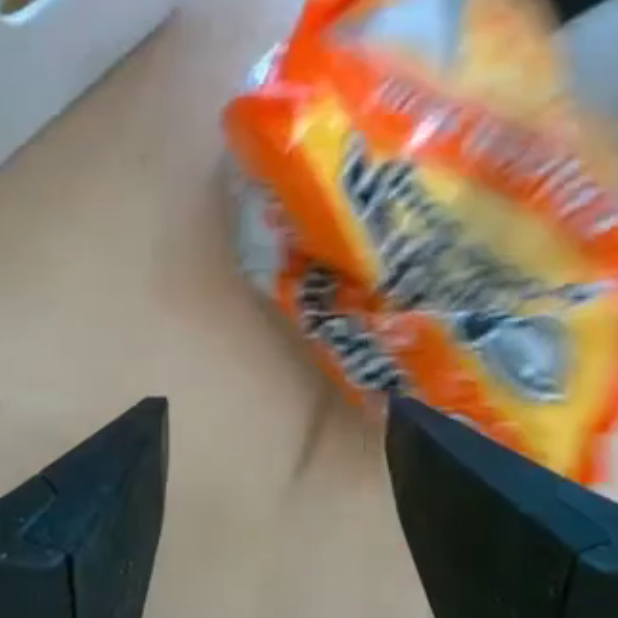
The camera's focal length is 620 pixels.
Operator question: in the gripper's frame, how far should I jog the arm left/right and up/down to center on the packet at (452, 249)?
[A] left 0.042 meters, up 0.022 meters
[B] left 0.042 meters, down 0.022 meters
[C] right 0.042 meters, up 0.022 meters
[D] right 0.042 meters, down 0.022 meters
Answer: C
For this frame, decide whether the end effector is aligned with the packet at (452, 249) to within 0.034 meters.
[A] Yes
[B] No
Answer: B
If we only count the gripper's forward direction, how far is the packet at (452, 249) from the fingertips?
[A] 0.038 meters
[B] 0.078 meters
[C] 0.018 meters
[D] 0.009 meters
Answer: A
